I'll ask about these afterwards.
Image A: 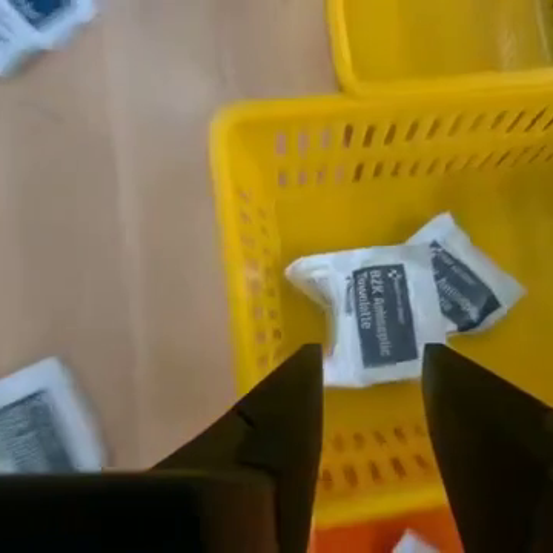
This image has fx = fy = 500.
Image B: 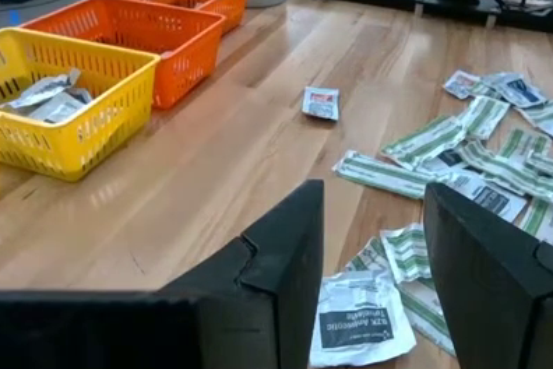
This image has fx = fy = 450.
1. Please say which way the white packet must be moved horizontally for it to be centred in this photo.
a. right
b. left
b
